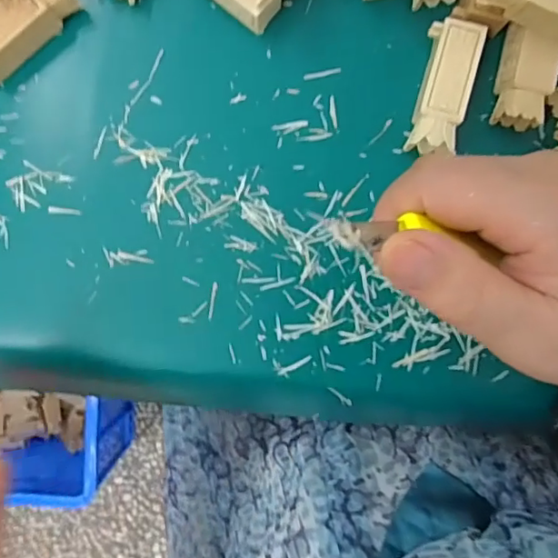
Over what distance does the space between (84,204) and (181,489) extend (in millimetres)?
247

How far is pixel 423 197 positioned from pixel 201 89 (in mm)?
145

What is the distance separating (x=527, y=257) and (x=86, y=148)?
0.674 feet

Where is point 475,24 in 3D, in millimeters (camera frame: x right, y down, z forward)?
(90, -117, 246)

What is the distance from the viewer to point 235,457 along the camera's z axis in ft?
1.390

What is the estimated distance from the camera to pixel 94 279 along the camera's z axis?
0.269 m

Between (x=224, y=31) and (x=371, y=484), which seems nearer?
(x=224, y=31)

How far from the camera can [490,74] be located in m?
0.265

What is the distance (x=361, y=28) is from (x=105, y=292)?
182mm

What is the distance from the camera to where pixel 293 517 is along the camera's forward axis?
1.125ft

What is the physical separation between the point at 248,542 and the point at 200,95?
268mm

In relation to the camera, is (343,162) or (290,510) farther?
(290,510)

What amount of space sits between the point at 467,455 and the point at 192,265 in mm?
192

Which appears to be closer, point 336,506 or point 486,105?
point 486,105

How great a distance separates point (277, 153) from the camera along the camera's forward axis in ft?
0.877

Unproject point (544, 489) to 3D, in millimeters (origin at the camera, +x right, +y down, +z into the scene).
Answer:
(143, 111, 323)

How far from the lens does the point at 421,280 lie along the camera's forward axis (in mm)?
163

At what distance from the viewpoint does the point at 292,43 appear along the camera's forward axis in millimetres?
266

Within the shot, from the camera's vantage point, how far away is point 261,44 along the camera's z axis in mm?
267

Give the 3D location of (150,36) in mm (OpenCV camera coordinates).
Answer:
(-66, -124, 268)

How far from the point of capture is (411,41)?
0.865 ft
